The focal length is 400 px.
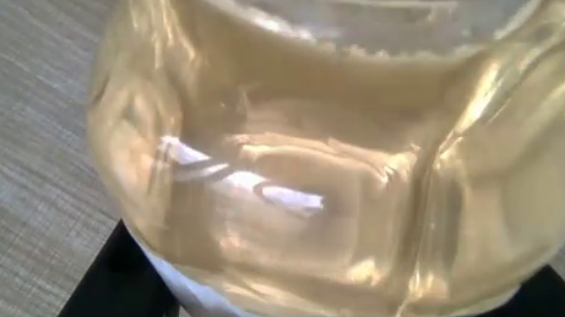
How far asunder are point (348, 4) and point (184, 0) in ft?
0.277

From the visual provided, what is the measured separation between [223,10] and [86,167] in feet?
0.336

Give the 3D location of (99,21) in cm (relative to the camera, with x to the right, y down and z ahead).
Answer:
(-9.6, -7.3, 20.8)

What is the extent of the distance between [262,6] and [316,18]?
28 millimetres

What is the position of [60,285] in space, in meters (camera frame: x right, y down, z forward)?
(-0.097, 0.056, 0.168)

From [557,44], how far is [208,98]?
194mm

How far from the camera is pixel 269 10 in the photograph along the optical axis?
0.207m

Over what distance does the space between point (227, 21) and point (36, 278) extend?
149 millimetres

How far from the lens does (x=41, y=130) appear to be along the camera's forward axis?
186 mm

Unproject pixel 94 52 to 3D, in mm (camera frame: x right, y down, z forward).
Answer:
(-96, -55, 202)

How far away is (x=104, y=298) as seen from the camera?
0.240 ft

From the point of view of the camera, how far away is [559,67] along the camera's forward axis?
0.743 feet

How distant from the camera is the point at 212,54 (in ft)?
0.635

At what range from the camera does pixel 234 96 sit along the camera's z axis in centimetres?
18.8

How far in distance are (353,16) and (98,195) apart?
0.155 metres

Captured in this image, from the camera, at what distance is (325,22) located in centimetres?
20.9

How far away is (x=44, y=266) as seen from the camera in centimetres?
16.9

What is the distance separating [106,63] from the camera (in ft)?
0.644
